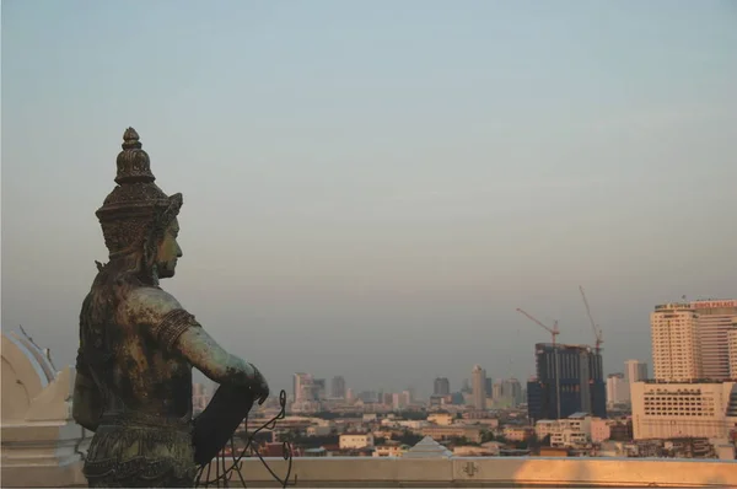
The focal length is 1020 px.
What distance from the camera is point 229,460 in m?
9.32

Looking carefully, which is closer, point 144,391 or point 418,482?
point 144,391

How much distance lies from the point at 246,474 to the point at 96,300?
15.6ft

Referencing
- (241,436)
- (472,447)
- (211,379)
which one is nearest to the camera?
(211,379)

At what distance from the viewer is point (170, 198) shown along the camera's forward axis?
4723 mm

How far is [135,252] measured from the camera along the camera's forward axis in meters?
4.68

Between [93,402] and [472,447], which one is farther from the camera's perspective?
[472,447]

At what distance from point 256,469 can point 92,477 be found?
4.60m

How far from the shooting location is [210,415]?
15.4 feet

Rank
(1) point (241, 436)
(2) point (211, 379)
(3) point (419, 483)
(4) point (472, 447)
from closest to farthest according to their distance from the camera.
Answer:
(2) point (211, 379) → (1) point (241, 436) → (3) point (419, 483) → (4) point (472, 447)

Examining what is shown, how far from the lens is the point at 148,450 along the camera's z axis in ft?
14.6

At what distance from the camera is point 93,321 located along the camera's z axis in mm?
4621

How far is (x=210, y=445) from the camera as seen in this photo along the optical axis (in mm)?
4730

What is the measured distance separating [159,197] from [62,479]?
5.39 metres

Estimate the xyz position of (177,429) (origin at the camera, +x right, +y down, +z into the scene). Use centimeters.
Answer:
(-85, 82, 454)

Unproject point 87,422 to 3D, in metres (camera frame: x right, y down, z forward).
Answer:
(-1.35, 0.86, 4.91)

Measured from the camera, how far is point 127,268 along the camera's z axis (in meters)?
4.65

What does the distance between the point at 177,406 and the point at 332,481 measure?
4523 millimetres

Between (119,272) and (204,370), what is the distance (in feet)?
2.31

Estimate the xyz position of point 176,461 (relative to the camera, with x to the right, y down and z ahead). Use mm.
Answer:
(-847, 956, 4492)

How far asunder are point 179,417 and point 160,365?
266 millimetres

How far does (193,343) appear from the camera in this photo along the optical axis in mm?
4297
